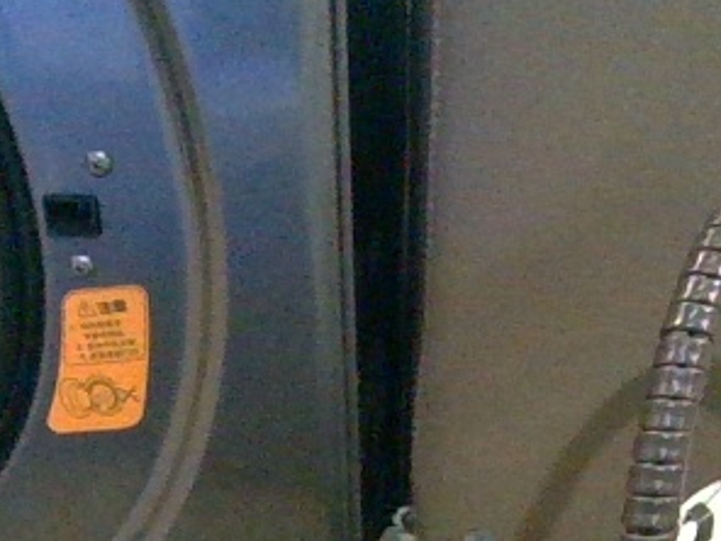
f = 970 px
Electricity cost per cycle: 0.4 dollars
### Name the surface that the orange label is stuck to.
A grey metallic panel

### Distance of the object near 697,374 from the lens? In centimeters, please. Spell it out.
twenty centimetres

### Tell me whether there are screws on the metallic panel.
Yes, there are.

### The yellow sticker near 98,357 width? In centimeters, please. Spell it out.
three centimetres

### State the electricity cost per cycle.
The electricity cost per cycle is 0.4 dollars.

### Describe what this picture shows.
A grainy close-up shows a metallic panel with a curved rim and an orange warning label, next to a dark vertical gap, a plain brownish surface and a ribbed tube.

